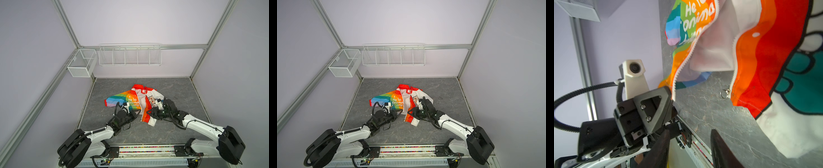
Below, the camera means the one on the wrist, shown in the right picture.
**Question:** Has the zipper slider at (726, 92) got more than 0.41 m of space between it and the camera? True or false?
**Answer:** false

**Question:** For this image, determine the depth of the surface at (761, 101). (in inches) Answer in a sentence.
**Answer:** From where the picture was taken, the surface at (761, 101) is about 5.6 in away.

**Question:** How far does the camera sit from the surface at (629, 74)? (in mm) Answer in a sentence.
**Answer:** In this image, the depth of the surface at (629, 74) is roughly 182 mm.

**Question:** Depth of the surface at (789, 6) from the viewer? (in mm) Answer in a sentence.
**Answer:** Along the camera's viewing axis, the surface at (789, 6) is 106 mm out.

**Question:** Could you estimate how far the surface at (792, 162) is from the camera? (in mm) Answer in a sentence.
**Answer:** The surface at (792, 162) has a depth from the camera of 136 mm.

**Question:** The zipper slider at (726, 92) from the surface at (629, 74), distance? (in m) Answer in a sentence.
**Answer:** The vector from the zipper slider at (726, 92) to the surface at (629, 74) has a length of 0.207 m.

